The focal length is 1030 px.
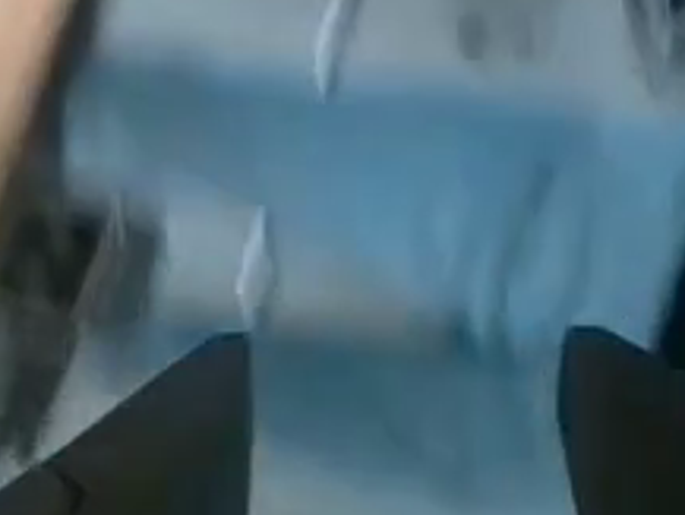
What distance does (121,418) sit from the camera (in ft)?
0.272

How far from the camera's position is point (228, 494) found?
0.290 feet

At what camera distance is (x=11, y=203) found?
31.7 cm

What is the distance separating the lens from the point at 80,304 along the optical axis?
310 millimetres

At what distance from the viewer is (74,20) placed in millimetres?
329

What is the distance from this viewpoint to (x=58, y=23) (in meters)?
0.325

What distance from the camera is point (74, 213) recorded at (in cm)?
31.3
